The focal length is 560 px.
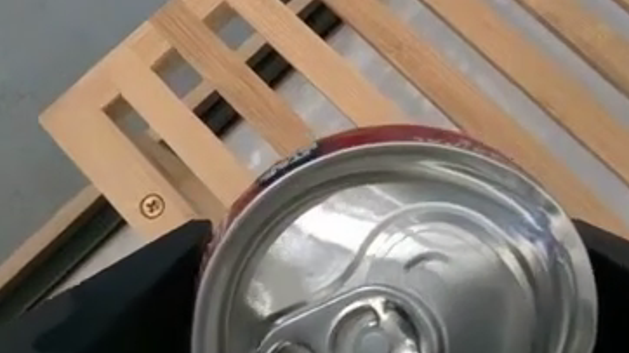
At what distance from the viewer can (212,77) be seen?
0.681 ft

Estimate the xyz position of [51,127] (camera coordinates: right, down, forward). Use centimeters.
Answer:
(-9.6, -1.8, 20.5)

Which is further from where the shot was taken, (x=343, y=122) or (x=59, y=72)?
(x=59, y=72)

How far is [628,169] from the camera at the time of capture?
19.7 cm

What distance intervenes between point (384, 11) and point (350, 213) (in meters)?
0.146

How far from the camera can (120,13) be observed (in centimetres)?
126.7

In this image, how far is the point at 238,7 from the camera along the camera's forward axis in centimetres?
21.1

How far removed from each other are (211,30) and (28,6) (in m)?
1.279

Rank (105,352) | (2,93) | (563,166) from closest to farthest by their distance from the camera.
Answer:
(105,352) < (563,166) < (2,93)

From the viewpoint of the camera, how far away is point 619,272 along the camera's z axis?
83 mm

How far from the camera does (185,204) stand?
0.657 feet

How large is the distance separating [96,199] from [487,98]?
0.254 meters

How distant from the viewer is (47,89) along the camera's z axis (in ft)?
4.072

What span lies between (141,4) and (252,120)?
46.73 inches

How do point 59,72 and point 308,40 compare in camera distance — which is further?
point 59,72

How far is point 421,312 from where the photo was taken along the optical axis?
7.7cm

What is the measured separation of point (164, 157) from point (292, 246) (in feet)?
0.447

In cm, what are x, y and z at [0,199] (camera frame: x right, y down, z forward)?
(-66.8, 4.7, 120.3)

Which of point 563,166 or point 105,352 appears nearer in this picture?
point 105,352

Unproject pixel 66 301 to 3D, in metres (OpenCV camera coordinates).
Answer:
(-0.032, 0.016, 0.073)

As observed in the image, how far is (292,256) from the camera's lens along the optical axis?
8.2 centimetres

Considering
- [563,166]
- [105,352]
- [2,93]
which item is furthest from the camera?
[2,93]
